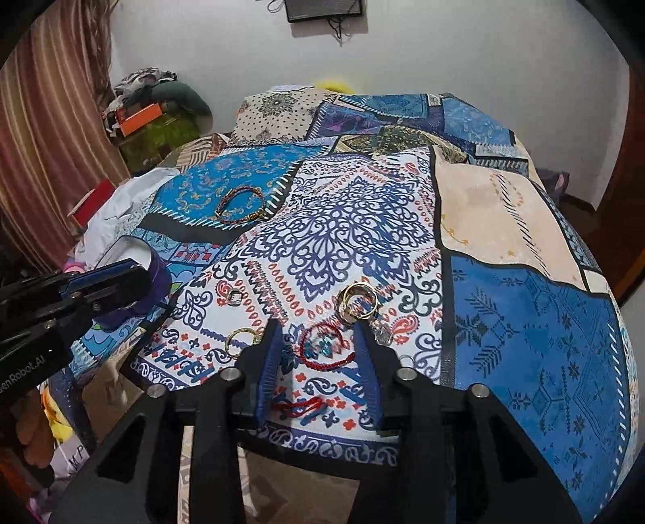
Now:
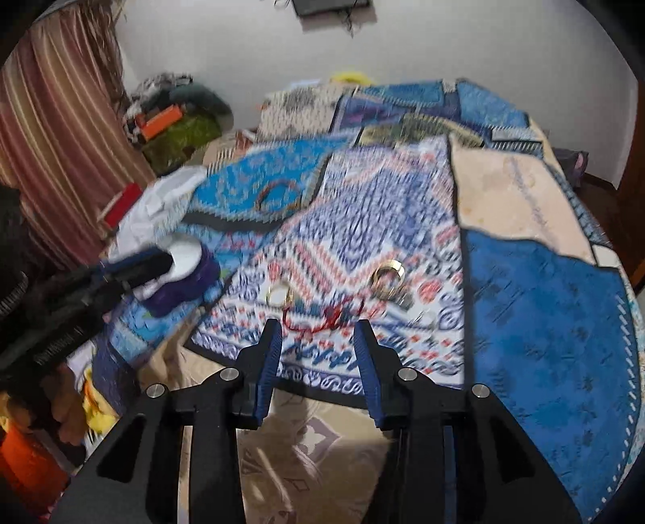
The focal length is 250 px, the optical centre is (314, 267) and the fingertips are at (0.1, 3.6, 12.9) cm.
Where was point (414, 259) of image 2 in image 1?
[387, 289]
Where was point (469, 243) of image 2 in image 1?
[452, 270]
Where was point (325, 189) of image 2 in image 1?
[292, 197]
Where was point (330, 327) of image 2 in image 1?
[282, 369]
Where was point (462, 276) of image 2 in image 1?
[442, 313]
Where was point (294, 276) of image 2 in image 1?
[245, 302]
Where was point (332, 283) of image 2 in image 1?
[288, 313]
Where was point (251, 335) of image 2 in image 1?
[192, 368]
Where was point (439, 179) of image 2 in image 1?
[420, 192]
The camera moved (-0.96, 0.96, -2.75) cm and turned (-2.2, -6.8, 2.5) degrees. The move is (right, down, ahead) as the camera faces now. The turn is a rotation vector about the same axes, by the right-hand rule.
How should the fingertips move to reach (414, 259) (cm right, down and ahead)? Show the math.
In image 1: (387, 289)
Lens distortion: too large to triangulate
Estimated depth ≈ 15.7 cm
Right of the camera ≈ 6.7 cm
Down from the camera ≈ -0.5 cm
From the fingertips = (right, down, depth) − fingertips = (6.7, -0.5, 15.7) − (0.1, 3.6, 12.9) = (6.6, -4.1, 2.8) cm
Would closing now pinch that exact spot? no
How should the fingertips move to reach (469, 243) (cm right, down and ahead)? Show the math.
In image 1: (452, 270)
Lens distortion: too large to triangulate
Estimated depth ≈ 15.2 cm
Right of the camera ≈ 11.0 cm
Down from the camera ≈ -1.7 cm
From the fingertips = (right, down, depth) − fingertips = (11.0, -1.7, 15.2) − (0.1, 3.6, 12.9) = (10.9, -5.3, 2.3) cm
Would closing now pinch that exact spot? no
